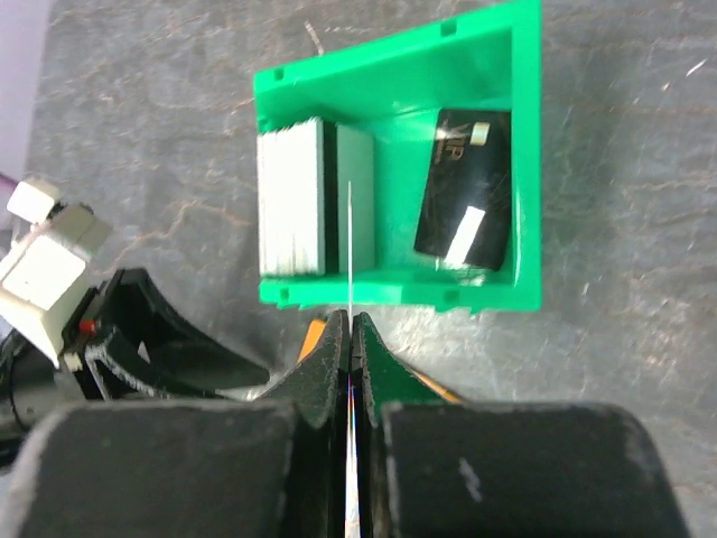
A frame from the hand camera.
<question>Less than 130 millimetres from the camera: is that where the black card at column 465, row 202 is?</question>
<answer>No</answer>
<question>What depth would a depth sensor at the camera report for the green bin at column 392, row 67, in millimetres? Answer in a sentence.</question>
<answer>From the viewpoint of this photo, the green bin at column 392, row 67 is 204 millimetres away.</answer>
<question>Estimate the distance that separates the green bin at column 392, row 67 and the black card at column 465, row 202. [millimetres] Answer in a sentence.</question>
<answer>The 3D distance between the green bin at column 392, row 67 and the black card at column 465, row 202 comes to 89 millimetres.</answer>
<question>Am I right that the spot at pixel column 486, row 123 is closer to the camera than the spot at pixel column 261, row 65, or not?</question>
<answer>Yes</answer>
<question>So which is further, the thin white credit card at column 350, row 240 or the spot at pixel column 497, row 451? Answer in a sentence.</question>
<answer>Of the thin white credit card at column 350, row 240 and the spot at pixel column 497, row 451, the one with the larger depth is the thin white credit card at column 350, row 240.</answer>
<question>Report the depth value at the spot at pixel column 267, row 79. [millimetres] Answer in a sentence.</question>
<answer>The distance between the lens and the spot at pixel column 267, row 79 is 226 millimetres.</answer>
